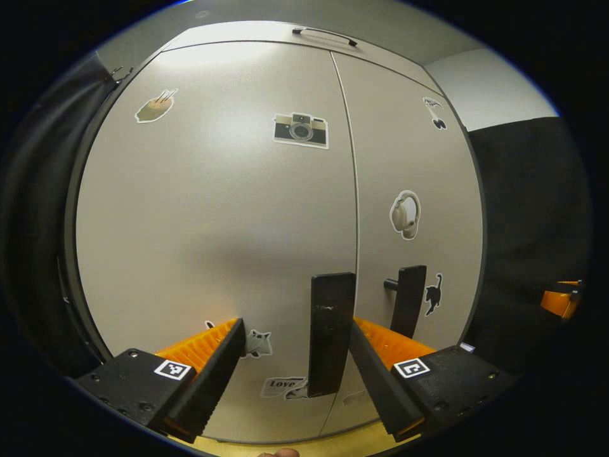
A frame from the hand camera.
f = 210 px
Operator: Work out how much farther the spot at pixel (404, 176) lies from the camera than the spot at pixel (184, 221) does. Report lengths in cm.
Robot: 5.5 cm
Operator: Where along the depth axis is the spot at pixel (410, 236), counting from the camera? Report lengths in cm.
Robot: 18.5 cm
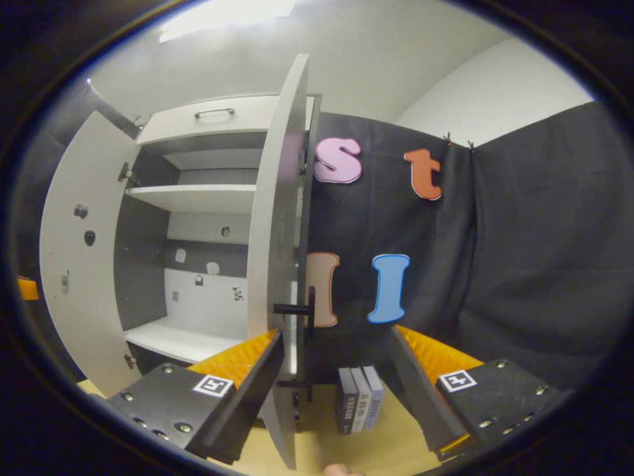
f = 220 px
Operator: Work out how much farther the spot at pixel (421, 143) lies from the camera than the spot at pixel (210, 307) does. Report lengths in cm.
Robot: 16.5 cm
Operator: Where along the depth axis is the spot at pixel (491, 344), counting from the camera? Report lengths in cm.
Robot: 53.2 cm
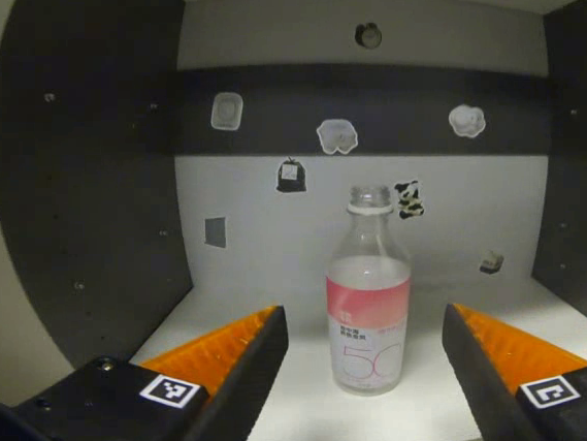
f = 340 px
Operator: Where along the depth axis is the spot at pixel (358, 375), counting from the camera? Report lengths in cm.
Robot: 23.4 cm
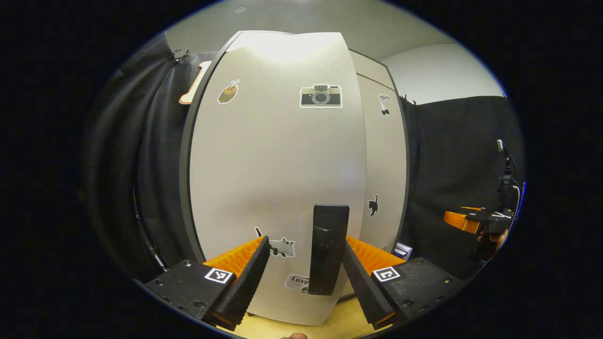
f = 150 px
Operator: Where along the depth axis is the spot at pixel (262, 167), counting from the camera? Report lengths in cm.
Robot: 16.0 cm
